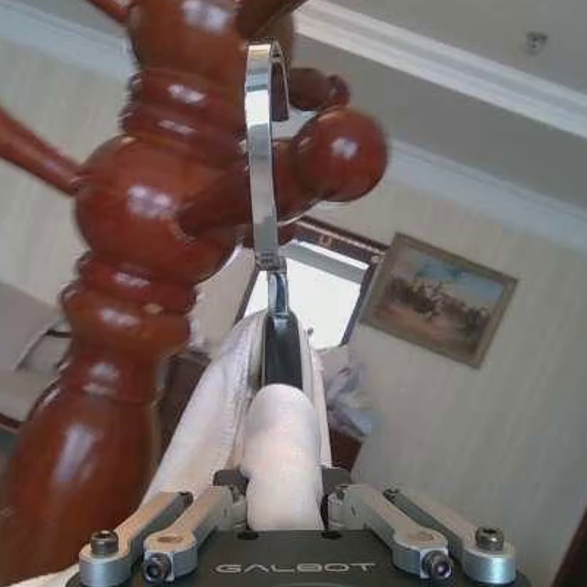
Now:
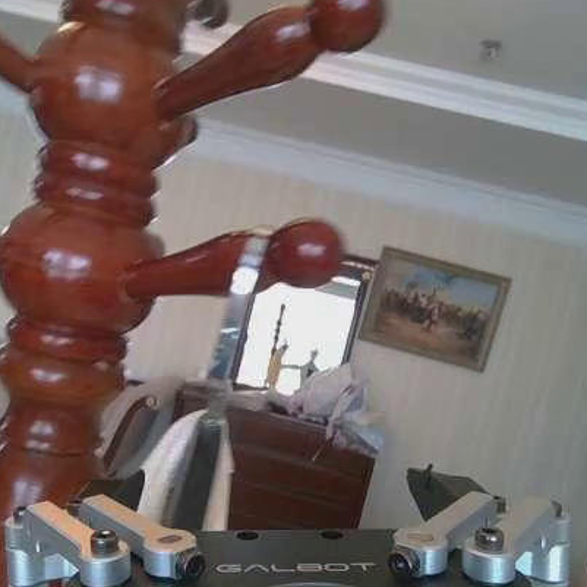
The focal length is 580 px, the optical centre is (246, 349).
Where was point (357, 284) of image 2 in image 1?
[365, 268]
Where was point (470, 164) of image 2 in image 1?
[494, 159]
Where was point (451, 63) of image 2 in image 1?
[492, 52]
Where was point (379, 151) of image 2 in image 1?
[405, 134]
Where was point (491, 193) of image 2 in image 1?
[510, 191]
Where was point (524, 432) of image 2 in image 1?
[511, 433]
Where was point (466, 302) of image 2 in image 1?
[470, 298]
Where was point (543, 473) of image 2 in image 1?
[524, 475]
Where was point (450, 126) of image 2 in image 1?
[480, 117]
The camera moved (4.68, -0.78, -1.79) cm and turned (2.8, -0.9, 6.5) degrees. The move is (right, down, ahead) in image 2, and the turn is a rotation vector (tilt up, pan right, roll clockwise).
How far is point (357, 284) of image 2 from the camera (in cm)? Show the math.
Same point in image 1: (365, 268)
Lens distortion: small
Corrected for the turn = (365, 268) rotated by (-2.8, 0.9, -6.5) degrees = (365, 283)
Parallax in x = 365 - 357 = 8 px, too small to triangulate
Depth by eye ≈ 344.3 cm
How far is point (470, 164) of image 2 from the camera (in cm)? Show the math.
Same point in image 1: (494, 159)
Lens distortion: small
Corrected for the turn = (494, 159) rotated by (-2.8, 0.9, -6.5) degrees = (479, 162)
Parallax in x = 479 - 470 = 9 px, too small to triangulate
Depth by eye ≈ 310.2 cm
